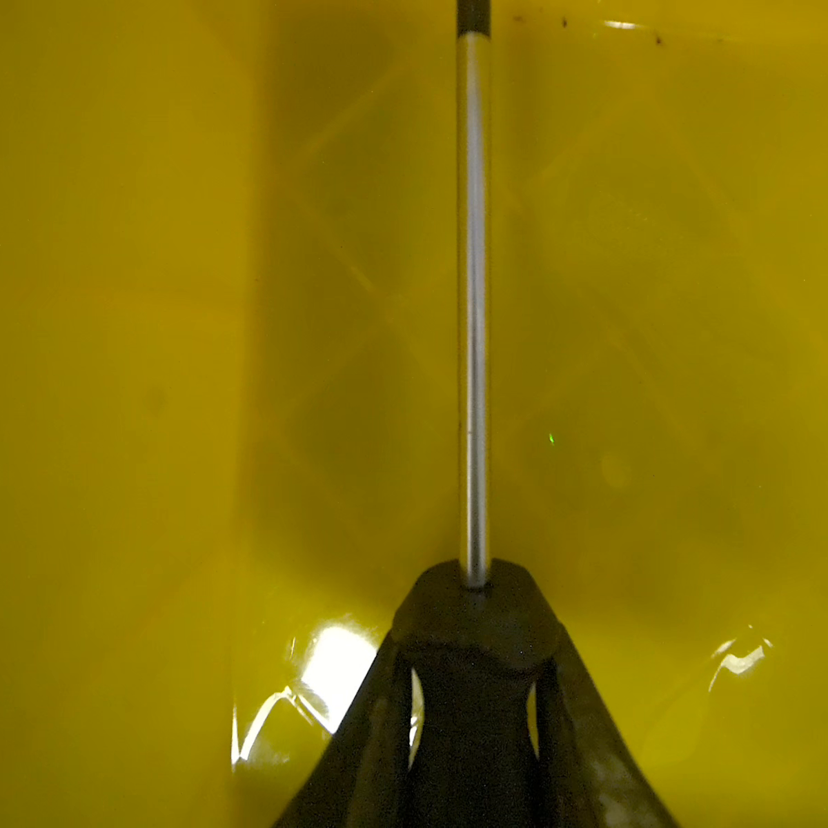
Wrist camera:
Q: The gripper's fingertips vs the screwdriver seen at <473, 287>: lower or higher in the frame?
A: Lower
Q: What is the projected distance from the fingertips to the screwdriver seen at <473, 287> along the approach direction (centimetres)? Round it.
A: 2 centimetres
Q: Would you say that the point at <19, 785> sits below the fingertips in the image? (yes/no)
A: Yes
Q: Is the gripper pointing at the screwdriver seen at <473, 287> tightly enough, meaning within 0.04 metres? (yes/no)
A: No
